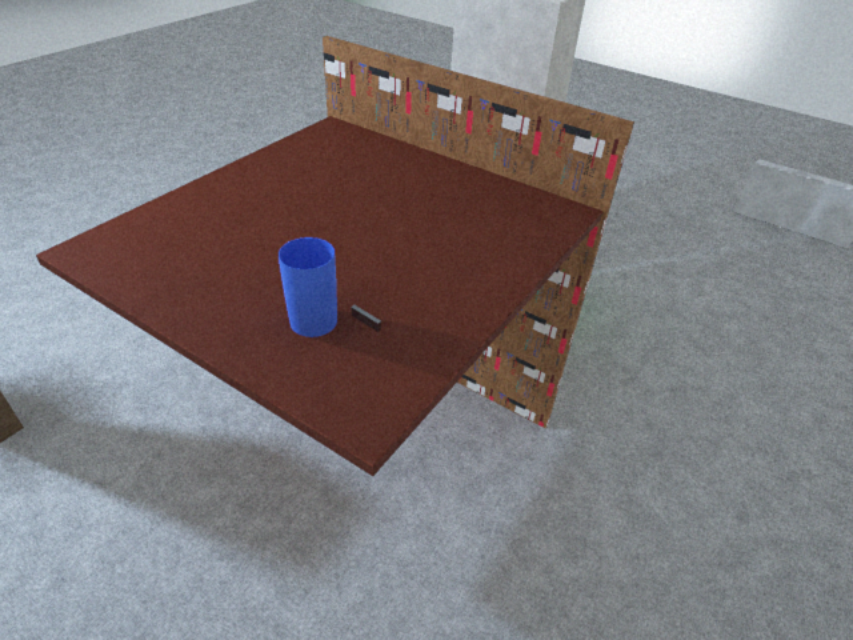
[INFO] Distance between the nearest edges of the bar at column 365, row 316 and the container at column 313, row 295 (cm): 2.8
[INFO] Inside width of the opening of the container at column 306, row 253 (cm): 9.5
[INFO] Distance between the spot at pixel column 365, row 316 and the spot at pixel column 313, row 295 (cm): 12.7
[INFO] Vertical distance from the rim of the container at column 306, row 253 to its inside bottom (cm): 15.8
